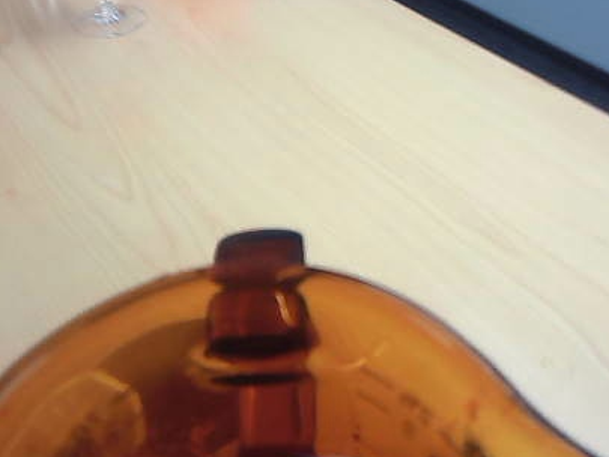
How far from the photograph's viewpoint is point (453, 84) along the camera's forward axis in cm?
62.9

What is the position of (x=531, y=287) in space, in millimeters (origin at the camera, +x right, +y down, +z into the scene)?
(151, 39, 450)

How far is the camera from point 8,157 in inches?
22.89

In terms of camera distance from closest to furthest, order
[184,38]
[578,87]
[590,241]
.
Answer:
[590,241]
[184,38]
[578,87]

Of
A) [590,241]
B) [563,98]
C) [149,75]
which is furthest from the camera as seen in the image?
[149,75]

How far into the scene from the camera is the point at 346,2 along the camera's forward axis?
764mm

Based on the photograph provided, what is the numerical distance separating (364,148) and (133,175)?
7.45 inches

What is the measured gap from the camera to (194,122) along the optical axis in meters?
0.606

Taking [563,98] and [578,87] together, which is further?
[578,87]

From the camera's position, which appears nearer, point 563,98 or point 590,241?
point 590,241

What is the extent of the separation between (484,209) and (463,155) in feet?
0.217

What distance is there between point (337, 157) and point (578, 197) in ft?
0.627

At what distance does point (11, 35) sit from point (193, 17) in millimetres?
190

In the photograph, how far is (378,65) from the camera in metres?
0.662

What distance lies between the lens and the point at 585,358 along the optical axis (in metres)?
0.409

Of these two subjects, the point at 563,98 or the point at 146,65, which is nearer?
the point at 563,98

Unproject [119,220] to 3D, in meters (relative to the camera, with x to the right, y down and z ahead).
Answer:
(-0.137, -0.007, 0.518)

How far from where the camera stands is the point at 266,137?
584 millimetres

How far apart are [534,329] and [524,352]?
0.064ft

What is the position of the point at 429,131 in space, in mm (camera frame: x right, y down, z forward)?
(108, -84, 580)

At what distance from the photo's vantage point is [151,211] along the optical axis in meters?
0.523

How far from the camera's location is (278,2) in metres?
0.771

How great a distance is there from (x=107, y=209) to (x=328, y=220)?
0.168 metres
